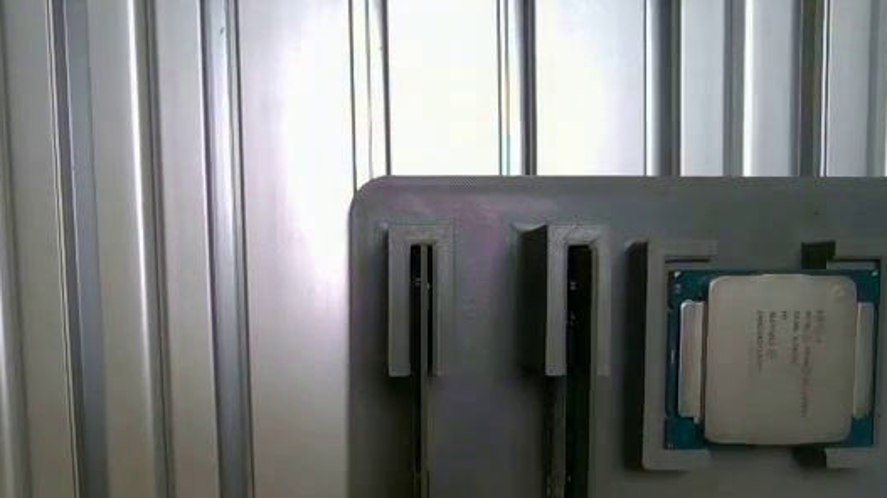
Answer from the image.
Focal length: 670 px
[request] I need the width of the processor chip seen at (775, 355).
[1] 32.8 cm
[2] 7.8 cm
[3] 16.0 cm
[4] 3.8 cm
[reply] 4
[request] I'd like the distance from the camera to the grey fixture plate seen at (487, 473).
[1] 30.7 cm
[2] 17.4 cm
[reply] 2
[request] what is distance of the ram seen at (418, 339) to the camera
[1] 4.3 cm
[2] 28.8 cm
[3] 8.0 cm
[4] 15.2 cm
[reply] 4
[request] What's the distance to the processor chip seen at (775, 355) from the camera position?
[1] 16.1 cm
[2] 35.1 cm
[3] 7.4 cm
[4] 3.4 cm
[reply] 1
